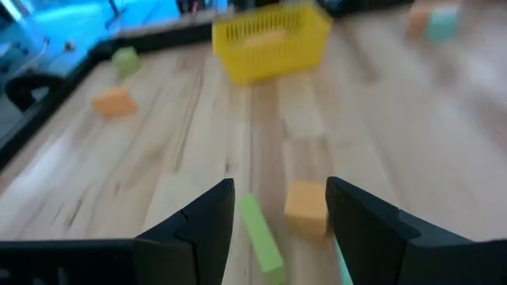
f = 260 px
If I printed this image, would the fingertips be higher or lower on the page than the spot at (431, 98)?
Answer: lower
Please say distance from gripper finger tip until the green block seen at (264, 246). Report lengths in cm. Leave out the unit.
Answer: 7.3
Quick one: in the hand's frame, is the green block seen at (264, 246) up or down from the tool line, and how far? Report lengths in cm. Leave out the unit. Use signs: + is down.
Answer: 6.3
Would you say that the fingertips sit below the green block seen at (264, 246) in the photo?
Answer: no
